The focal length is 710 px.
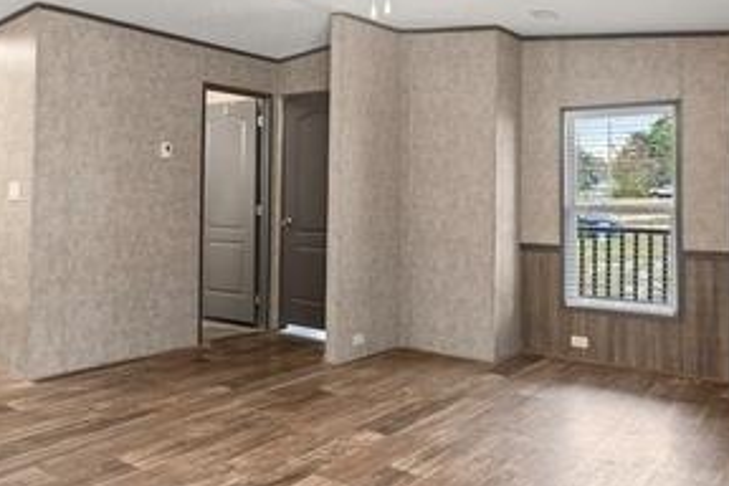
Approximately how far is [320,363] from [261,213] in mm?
1935

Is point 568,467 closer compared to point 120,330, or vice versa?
point 568,467

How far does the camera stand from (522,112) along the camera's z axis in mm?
5807

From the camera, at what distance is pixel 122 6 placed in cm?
468

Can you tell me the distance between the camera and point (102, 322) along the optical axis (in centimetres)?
514

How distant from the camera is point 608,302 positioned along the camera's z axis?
18.9 feet

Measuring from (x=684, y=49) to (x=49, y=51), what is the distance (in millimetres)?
4518

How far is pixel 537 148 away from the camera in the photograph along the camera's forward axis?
228 inches

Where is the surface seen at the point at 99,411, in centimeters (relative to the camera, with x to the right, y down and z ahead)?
(-156, 97, 413)

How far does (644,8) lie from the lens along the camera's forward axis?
4.64 metres

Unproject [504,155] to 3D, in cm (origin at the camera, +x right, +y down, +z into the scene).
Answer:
(107, -70, 558)

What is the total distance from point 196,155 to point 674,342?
395cm

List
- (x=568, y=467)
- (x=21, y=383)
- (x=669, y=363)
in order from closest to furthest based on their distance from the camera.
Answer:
(x=568, y=467)
(x=21, y=383)
(x=669, y=363)

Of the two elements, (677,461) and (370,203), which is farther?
(370,203)

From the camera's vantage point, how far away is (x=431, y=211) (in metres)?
5.75

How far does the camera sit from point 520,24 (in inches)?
208

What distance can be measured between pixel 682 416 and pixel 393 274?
7.54 ft

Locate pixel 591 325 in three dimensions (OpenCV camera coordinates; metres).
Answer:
(1.72, 0.61, 5.71)

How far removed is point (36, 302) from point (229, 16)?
2.43 m

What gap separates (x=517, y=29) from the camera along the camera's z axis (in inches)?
215

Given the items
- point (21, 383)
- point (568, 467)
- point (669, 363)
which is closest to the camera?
point (568, 467)

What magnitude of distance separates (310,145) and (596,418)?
137 inches

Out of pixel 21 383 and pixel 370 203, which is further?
pixel 370 203
